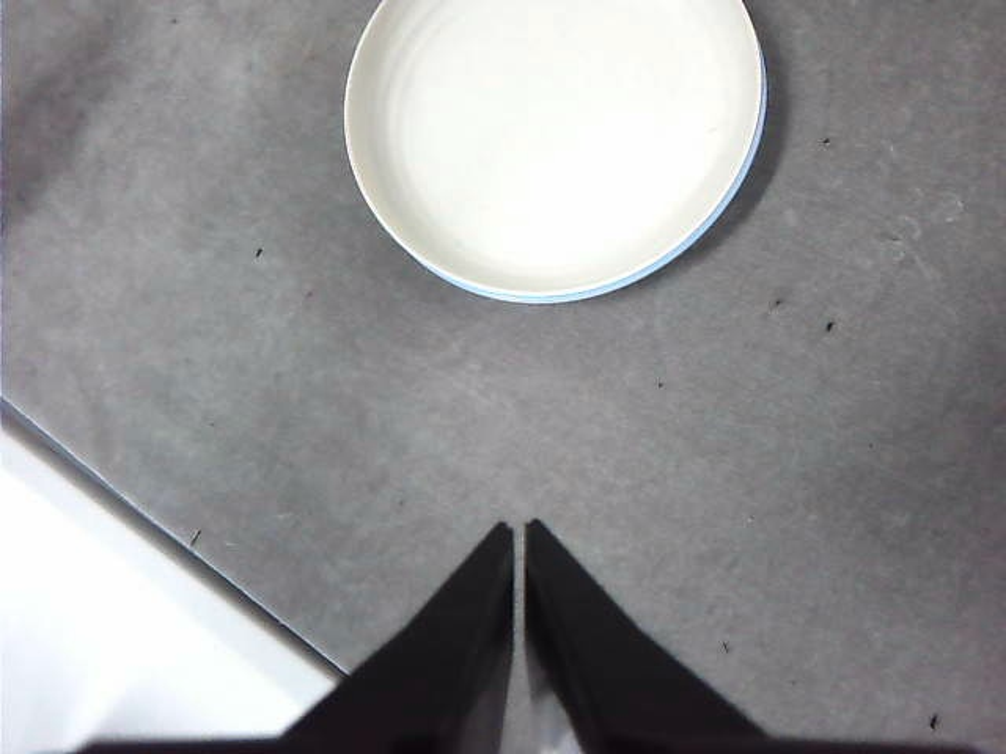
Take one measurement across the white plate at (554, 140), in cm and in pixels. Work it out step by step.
True span ~ 20.3 cm
Edges: (348, 152), (755, 152)
Span in pixels = 755 - 348 = 407 px
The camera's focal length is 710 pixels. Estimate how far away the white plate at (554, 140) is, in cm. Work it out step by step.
Distance = focal length * true span / span in pixels = 710 * 20.3 / 407 = 35.4 cm
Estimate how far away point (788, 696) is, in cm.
29.2
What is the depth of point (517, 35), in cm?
38.3
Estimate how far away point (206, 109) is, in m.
0.432
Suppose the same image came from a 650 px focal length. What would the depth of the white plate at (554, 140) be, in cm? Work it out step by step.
Distance = focal length * true span / span in pixels = 650 * 20.3 / 407 = 32.4 cm
